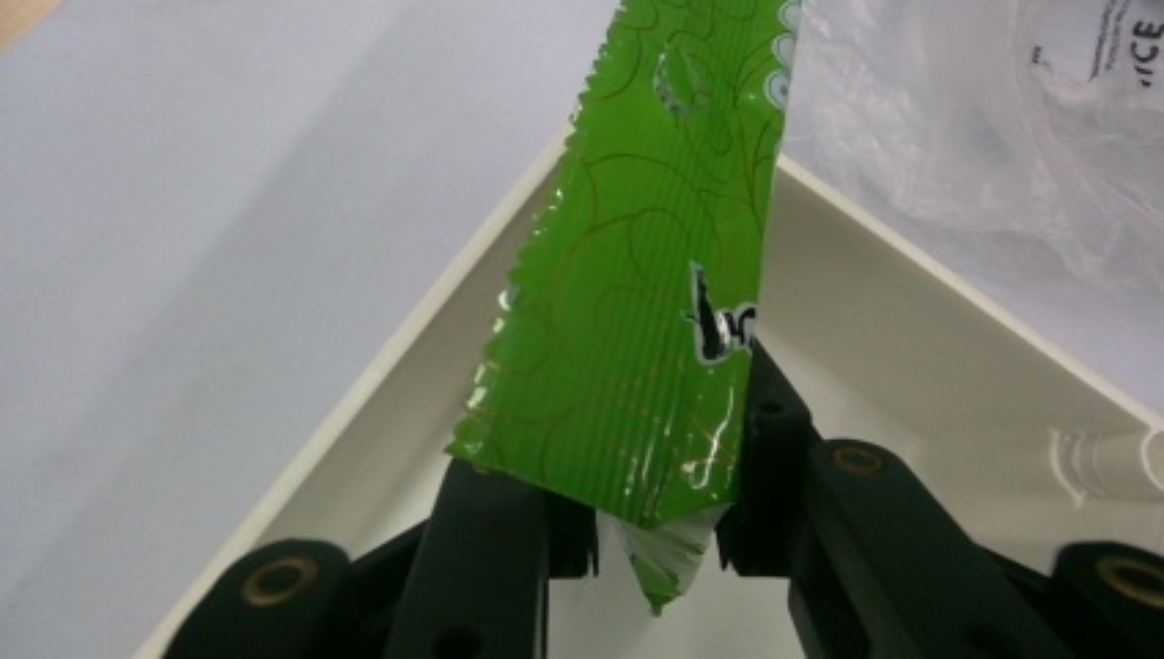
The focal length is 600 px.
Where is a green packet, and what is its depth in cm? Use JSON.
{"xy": [605, 407], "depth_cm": 7.0}
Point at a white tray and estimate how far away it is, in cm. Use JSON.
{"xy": [923, 377], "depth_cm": 19.4}
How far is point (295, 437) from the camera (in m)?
0.20
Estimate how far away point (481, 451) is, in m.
0.07
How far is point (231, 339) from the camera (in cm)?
20.4
